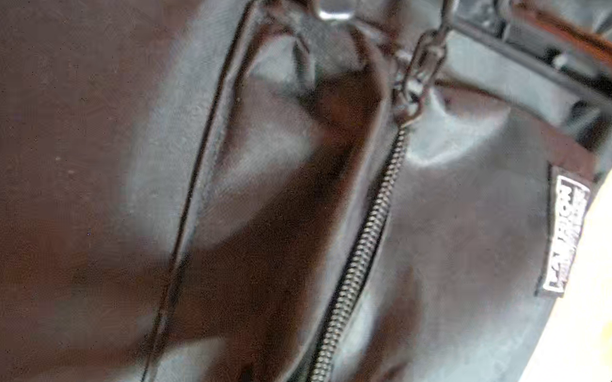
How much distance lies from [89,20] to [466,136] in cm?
12.9

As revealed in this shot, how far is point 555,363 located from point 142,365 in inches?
13.69

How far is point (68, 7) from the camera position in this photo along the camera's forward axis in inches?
3.02

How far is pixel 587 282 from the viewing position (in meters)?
0.308

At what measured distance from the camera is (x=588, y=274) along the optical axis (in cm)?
30.5

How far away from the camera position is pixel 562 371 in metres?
0.335

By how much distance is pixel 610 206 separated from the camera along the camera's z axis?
0.288 meters

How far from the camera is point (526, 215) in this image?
0.554 feet

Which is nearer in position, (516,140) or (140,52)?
(140,52)

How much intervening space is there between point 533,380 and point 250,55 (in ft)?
1.128

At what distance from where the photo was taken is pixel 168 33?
0.269ft

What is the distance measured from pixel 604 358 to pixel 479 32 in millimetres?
408

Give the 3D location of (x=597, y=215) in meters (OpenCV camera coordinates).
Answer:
(0.205, 0.016, 0.280)

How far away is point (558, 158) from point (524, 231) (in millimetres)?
39

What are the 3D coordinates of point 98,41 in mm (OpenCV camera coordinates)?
(-52, -35, 79)

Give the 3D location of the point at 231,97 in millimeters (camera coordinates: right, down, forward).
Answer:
(-21, -24, 92)

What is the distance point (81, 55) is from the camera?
0.258 feet

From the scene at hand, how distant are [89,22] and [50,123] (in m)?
0.026

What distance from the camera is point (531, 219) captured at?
17.2 cm

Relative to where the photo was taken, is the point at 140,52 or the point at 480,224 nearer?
the point at 140,52
